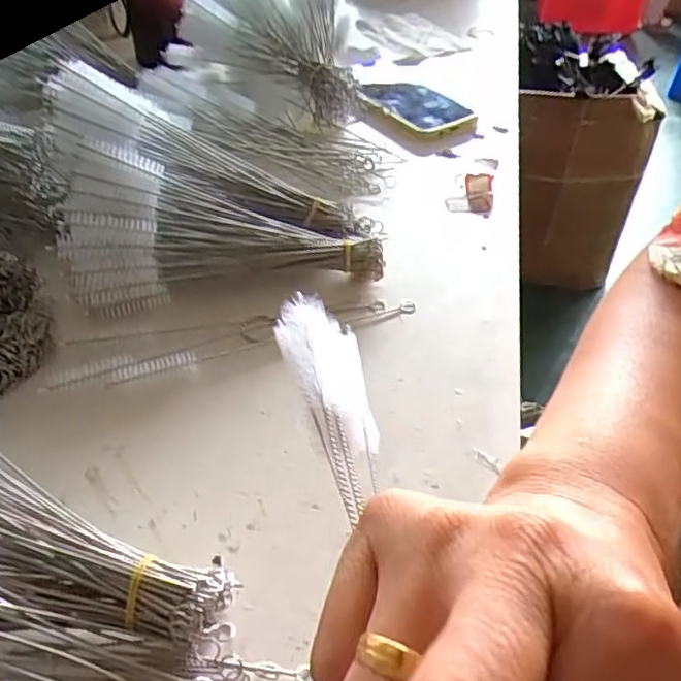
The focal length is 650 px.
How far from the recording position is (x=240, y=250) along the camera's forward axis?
0.430 metres

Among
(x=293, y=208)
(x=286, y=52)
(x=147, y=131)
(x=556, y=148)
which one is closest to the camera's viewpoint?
(x=147, y=131)

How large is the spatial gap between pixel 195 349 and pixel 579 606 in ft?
1.029

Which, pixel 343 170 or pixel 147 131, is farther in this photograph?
pixel 343 170

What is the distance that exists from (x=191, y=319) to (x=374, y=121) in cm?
30.0

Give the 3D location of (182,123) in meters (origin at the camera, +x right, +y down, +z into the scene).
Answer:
(-0.129, -0.177, 0.528)

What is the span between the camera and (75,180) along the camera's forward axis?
38.8 centimetres

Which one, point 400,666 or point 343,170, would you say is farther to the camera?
point 343,170

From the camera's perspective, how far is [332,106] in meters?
0.607

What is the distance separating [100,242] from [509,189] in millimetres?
332

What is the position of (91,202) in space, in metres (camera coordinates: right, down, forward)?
(-0.150, -0.083, 0.390)

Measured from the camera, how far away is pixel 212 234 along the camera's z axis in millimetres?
423

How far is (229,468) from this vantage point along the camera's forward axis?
0.345 metres

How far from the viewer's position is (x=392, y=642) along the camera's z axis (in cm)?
12.6

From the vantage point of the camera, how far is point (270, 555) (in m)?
0.309

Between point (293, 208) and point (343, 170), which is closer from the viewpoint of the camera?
point (293, 208)

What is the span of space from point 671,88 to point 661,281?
2.321m

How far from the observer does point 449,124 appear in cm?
61.1

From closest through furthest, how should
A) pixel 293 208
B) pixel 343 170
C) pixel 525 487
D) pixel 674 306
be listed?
pixel 525 487 → pixel 674 306 → pixel 293 208 → pixel 343 170

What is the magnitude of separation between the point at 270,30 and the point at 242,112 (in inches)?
5.16

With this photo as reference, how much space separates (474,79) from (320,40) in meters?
0.277

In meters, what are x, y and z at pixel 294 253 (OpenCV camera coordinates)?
(-0.031, -0.059, 0.439)

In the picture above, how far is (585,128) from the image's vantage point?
1.200m
